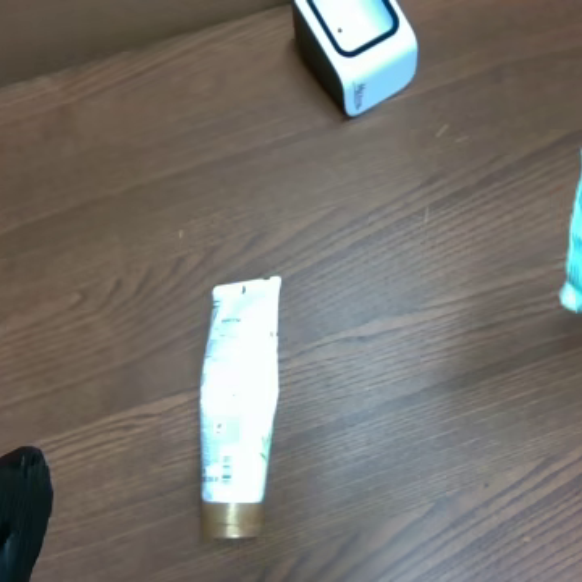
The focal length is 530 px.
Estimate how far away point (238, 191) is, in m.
0.530
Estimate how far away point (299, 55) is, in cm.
57.6
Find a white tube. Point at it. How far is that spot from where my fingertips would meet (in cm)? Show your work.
Where the fingertips would meet: at (313, 478), depth: about 9.5 cm
White tube: at (240, 369), depth: about 44.7 cm
Ahead = object depth - fingertip depth = 44.7 - 9.5 = 35.2 cm
Right of the fingertips: about -6.6 cm
Down from the fingertips: about 3.1 cm
Distance = sqrt(ahead^2 + right^2 + down^2) = sqrt(35.2^2 + (-6.6)^2 + 3.1^2) = 35.9 cm
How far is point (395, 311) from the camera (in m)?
0.494
